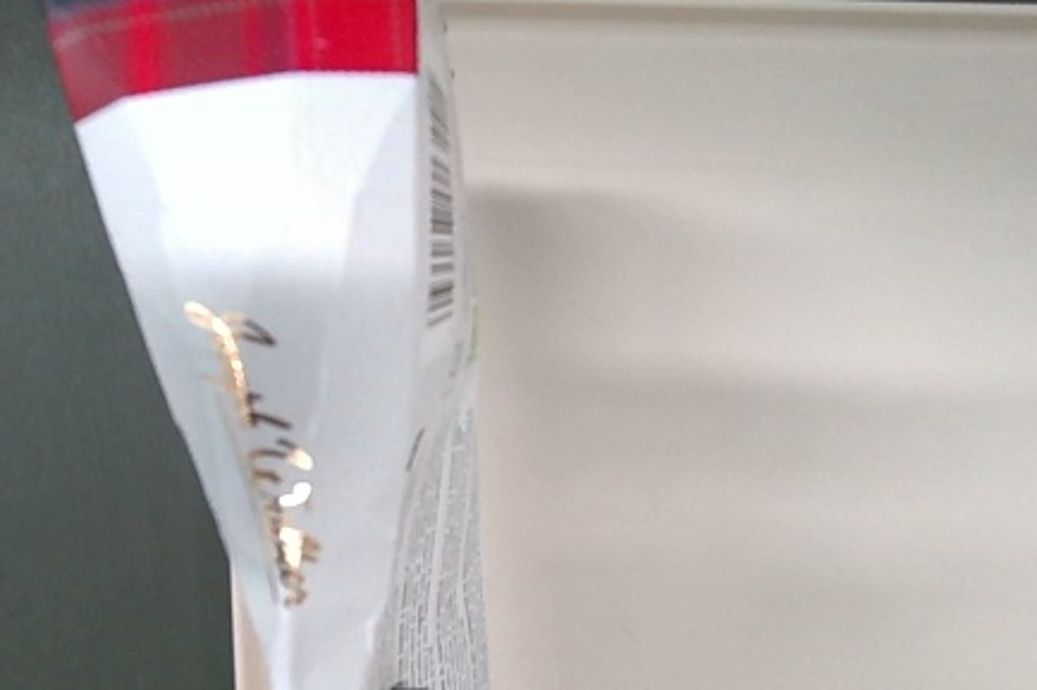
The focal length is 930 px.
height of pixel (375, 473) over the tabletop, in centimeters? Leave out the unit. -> 20.3
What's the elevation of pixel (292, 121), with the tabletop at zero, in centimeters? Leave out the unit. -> 20.8
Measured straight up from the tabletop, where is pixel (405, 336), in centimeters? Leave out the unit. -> 20.4
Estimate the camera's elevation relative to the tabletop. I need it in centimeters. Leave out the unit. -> 30.5
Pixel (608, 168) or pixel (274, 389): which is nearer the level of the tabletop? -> pixel (608, 168)
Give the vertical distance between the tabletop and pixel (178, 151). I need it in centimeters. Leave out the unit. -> 20.7
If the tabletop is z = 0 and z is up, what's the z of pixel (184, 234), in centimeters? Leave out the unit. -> 20.7
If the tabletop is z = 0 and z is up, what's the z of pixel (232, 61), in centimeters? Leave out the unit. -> 20.8
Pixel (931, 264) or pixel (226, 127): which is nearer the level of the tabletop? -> pixel (931, 264)
